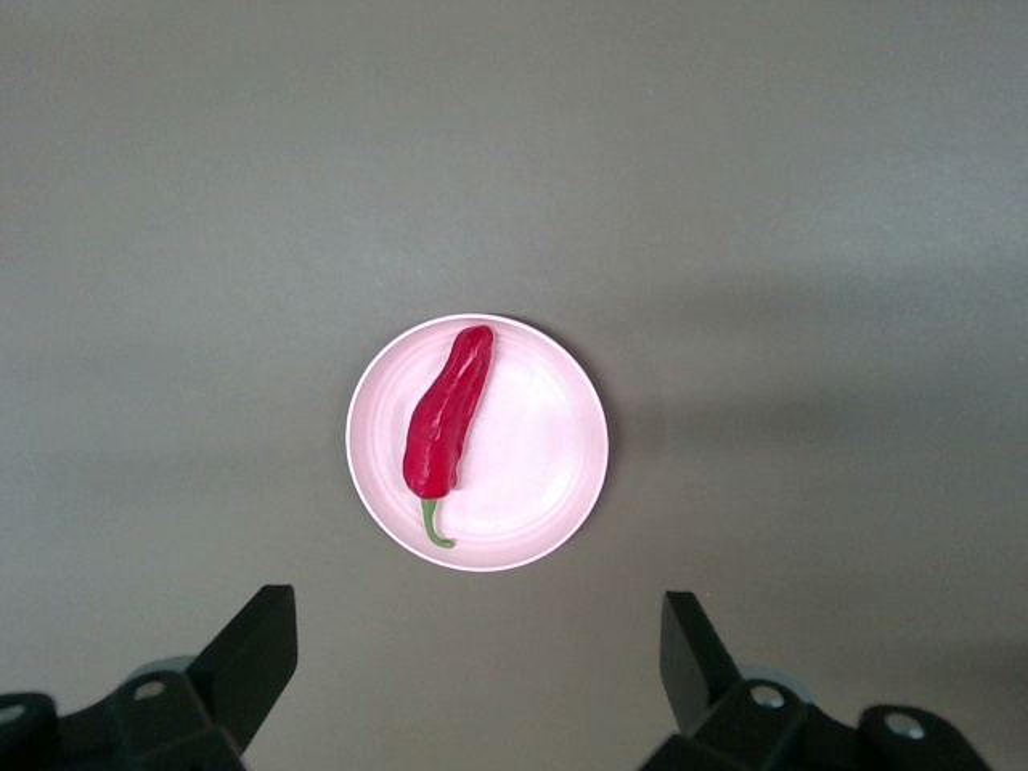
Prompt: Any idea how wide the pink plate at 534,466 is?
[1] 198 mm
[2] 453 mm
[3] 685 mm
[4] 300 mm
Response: 1

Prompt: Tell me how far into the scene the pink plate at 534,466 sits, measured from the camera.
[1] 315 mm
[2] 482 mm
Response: 2

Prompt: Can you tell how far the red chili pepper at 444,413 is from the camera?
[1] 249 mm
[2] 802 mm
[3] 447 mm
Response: 3

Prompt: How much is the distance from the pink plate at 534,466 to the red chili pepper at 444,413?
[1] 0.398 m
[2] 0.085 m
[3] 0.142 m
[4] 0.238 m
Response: 2

